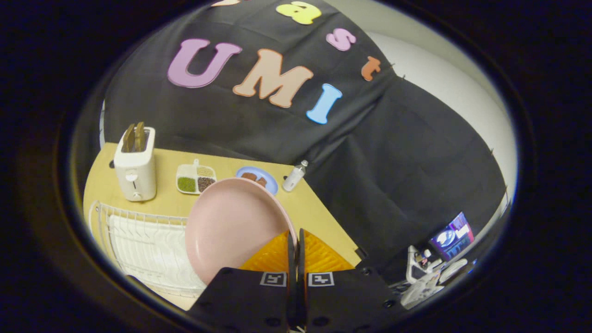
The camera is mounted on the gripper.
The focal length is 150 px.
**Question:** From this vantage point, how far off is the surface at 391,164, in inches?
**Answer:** It's about 39.4 in away.

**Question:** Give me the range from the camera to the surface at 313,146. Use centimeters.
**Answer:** The camera is 114.2 cm from the surface at 313,146.

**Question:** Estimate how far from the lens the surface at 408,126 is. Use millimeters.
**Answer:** It's about 924 mm away.

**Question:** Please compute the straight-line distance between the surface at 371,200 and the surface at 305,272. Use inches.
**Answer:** ~45.5 in

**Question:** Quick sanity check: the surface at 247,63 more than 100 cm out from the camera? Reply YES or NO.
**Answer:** NO

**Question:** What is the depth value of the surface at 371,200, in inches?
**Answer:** Somewhere near 42.0 in.

